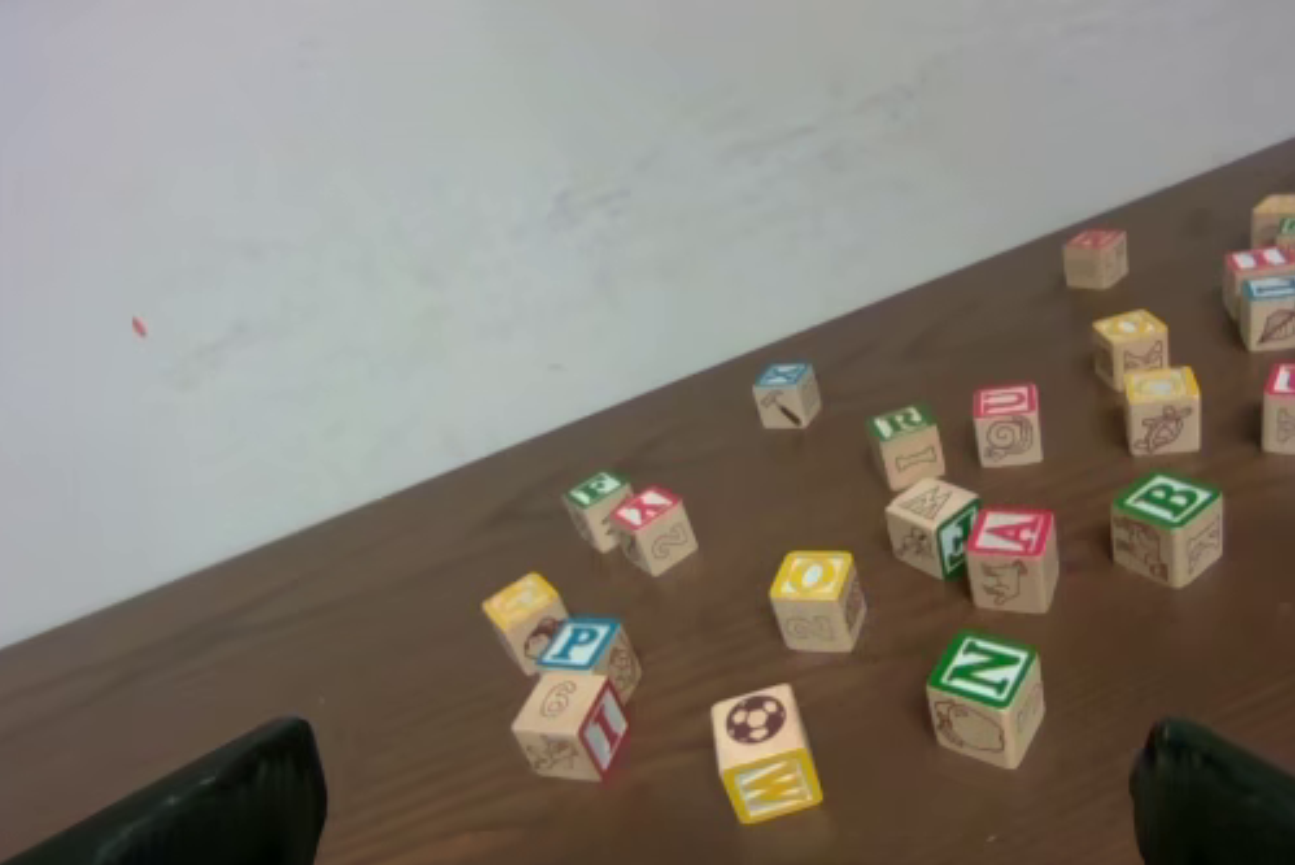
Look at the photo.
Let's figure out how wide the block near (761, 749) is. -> 3.1 cm.
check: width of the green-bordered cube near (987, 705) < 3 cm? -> No.
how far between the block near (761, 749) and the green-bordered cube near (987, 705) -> 7.5 cm.
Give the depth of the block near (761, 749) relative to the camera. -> 27.9 cm.
